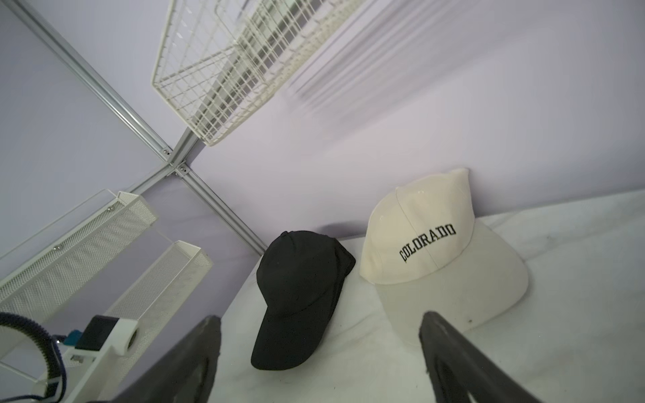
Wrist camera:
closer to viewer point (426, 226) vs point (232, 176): point (426, 226)
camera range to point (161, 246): 0.621 meters
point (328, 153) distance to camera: 0.432 meters
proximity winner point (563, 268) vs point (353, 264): point (563, 268)
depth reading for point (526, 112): 0.265 meters
